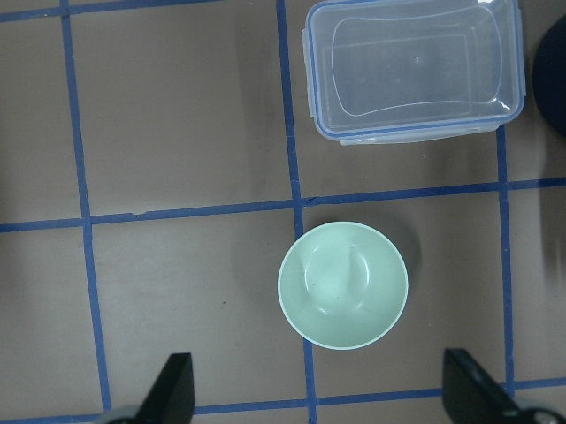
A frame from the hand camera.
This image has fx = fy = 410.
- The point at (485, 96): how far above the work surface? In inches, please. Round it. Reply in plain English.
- Its height is 3 inches.
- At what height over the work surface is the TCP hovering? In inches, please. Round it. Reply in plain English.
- The drop is 13 inches.
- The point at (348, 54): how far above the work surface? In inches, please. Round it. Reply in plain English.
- It's 3 inches up.
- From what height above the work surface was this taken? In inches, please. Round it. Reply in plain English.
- The camera is at 19 inches.
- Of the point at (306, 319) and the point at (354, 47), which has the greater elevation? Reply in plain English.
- The point at (354, 47) is higher.
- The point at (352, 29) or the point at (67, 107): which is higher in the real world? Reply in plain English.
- It's the point at (352, 29).
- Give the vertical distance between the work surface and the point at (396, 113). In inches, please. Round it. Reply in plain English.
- Its height is 3 inches.
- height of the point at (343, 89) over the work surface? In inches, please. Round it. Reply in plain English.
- It's 3 inches up.
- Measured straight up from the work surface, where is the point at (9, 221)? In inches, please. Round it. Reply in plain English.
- It's 0 inches up.
